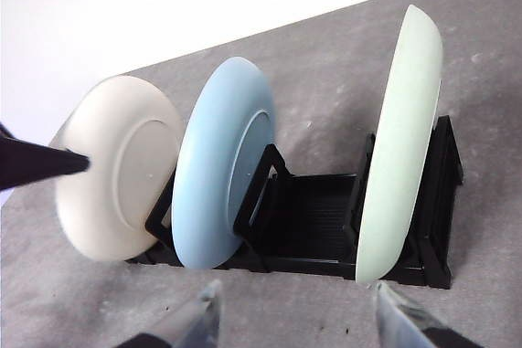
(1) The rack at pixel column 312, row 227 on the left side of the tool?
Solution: Nope.
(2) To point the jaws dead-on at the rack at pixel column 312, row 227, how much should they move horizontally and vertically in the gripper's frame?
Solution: Aligning the claw with the rack at pixel column 312, row 227 in gripper coordinates takes 1.4 cm right and 9.6 cm down.
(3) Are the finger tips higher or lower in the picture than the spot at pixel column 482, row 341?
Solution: The finger tips are higher in the picture.
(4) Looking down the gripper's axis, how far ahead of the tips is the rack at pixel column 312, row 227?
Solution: Along where the gripper points, the separation between its tips and the rack at pixel column 312, row 227 is 28.4 cm.
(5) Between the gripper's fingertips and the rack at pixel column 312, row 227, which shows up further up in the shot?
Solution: In the shot, the rack at pixel column 312, row 227 appears further up.
